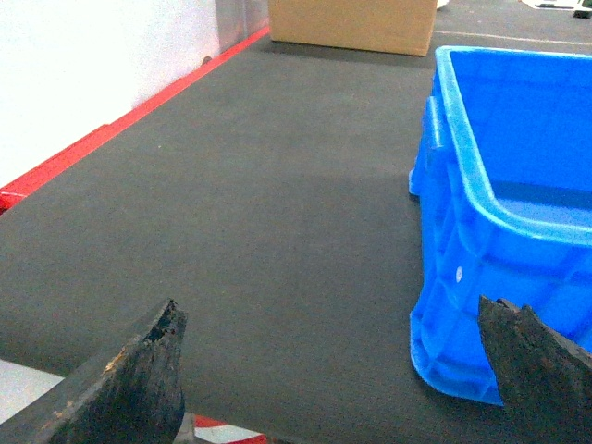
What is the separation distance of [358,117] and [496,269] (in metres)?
0.54

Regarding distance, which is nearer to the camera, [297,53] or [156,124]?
[156,124]

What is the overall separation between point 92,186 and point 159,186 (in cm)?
8.8

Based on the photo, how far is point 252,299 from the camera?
35.3cm

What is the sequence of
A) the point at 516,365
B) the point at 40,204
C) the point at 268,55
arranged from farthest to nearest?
the point at 268,55 → the point at 40,204 → the point at 516,365

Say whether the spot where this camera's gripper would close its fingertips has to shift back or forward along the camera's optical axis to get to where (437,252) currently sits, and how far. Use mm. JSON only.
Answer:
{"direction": "forward", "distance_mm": 172}

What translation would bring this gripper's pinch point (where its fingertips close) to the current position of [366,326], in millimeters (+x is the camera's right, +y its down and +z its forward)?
(47, 61, 230)

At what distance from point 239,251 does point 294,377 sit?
0.16m

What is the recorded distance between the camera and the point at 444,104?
296mm

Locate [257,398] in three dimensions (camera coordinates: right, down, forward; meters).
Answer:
(-0.035, 0.129, 0.289)

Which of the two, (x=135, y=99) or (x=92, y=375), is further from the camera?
(x=135, y=99)

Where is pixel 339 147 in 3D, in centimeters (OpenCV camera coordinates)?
(5.6, -13.3, 59.2)

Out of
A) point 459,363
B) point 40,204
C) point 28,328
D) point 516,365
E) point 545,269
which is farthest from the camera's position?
point 40,204

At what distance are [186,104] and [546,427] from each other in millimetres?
762

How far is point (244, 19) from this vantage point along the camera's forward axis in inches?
44.18

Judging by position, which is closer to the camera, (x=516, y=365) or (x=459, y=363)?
(x=516, y=365)

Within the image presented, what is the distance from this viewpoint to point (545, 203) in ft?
1.51

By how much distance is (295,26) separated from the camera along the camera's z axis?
1.04m

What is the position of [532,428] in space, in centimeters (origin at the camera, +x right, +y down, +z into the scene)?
(5.3, 4.6, 8.6)

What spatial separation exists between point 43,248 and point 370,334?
14.04 inches

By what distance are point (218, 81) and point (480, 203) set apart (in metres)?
0.77

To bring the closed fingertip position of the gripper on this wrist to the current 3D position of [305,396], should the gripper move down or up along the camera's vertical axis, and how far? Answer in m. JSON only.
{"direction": "down", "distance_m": 0.104}

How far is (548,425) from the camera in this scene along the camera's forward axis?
0.262 ft

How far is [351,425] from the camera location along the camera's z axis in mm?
272

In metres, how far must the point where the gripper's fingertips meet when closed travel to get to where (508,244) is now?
0.13

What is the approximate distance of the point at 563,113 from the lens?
1.390ft

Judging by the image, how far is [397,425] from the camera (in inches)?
10.61
